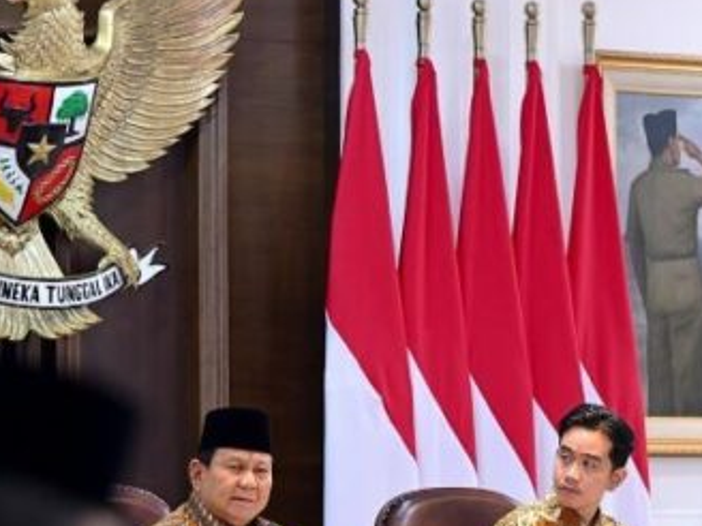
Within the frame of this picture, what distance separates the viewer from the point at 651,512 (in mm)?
17661

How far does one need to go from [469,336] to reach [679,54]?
1.76 meters

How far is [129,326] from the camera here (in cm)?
1666

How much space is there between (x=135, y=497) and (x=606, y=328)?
3.49 meters

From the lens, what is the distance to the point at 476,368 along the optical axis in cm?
1672

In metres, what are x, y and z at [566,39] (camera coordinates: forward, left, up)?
(17.62, -0.81, 0.84)

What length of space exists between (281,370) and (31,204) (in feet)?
4.49

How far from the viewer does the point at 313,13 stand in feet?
56.1

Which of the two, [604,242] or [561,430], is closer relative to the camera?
[561,430]

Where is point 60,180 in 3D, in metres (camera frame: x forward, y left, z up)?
(16.04, 0.99, 0.28)

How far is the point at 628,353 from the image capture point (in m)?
17.1

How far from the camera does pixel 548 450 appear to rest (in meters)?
17.0

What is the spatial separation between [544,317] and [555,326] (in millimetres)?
51

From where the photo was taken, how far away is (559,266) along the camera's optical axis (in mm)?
16790

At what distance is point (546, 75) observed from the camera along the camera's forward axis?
685 inches

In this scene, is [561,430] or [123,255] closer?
[561,430]

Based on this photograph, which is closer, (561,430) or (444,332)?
(561,430)

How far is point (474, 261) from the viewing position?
1668 centimetres

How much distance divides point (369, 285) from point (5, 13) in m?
1.59

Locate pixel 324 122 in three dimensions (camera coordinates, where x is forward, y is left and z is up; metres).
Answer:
(17.04, 0.10, 0.51)

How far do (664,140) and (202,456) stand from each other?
493 cm
